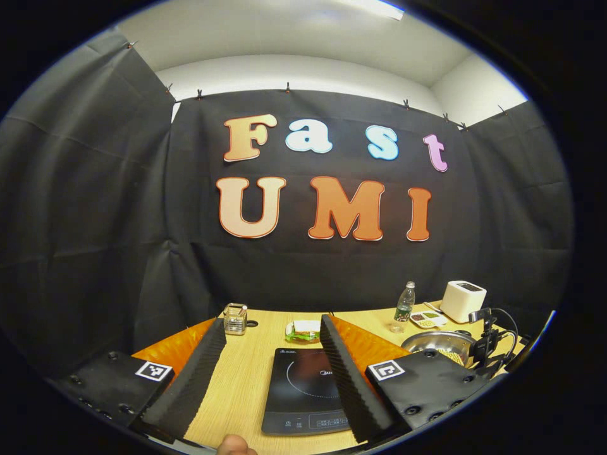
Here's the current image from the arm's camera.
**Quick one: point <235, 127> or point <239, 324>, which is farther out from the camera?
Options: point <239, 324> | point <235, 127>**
point <235, 127>

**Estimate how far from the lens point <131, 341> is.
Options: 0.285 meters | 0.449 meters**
0.449 meters

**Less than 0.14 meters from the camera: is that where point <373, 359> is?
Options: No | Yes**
Yes

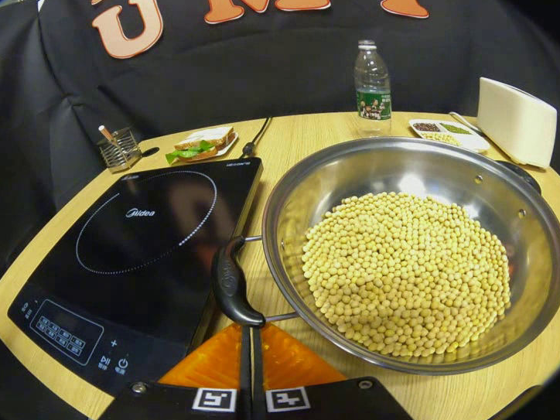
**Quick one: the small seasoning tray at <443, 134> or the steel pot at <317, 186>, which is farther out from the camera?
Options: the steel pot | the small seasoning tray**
the small seasoning tray

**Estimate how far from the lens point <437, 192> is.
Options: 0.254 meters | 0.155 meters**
0.254 meters

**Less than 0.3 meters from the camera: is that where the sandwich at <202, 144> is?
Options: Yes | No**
No

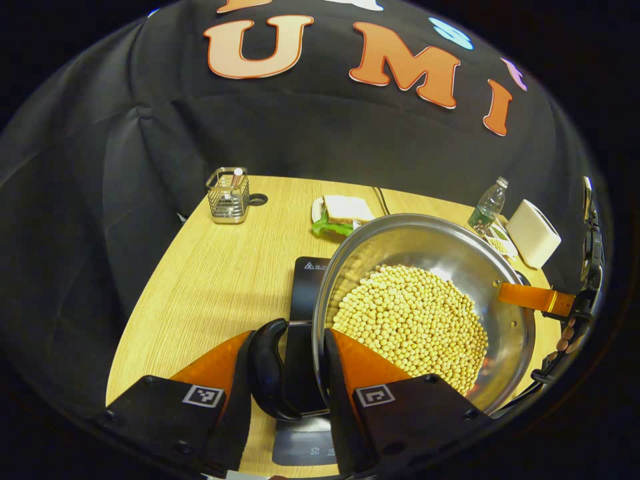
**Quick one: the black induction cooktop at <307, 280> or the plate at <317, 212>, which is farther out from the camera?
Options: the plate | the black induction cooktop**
the plate

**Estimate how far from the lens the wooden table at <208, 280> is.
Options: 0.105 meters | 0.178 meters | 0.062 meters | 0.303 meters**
0.303 meters

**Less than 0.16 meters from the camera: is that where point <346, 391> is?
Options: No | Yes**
Yes

